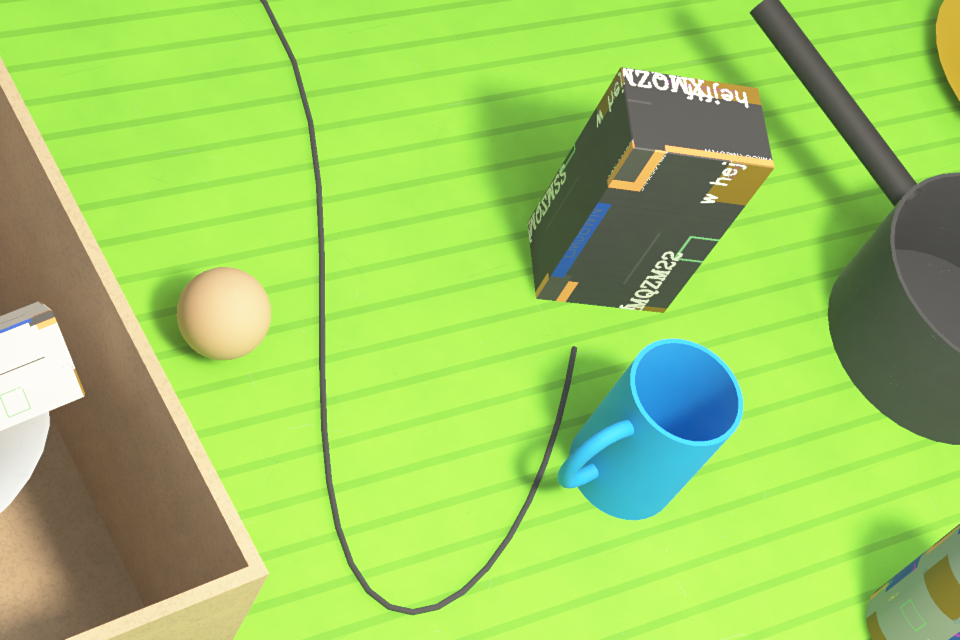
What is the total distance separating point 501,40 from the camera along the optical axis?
131.9 centimetres

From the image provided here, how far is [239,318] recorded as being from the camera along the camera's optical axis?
1.060 m

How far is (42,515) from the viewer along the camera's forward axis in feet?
3.305

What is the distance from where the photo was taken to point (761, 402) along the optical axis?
47.97 inches

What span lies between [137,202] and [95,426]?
211 mm

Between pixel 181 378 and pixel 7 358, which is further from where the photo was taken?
pixel 181 378

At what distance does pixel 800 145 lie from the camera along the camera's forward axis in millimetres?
1361

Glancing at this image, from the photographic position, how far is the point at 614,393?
108.7cm

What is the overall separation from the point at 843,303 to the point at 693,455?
250mm

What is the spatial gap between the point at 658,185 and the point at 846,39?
414 mm

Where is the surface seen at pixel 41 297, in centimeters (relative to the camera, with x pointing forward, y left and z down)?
(99.3, 24.3, -1.2)

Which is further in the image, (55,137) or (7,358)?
(55,137)

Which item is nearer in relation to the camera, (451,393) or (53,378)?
(53,378)

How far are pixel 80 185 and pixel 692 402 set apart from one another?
1.349 ft

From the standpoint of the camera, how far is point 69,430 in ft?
3.346

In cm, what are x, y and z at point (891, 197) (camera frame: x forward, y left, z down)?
(124.3, -28.6, -8.5)

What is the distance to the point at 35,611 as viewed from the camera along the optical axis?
0.977 meters
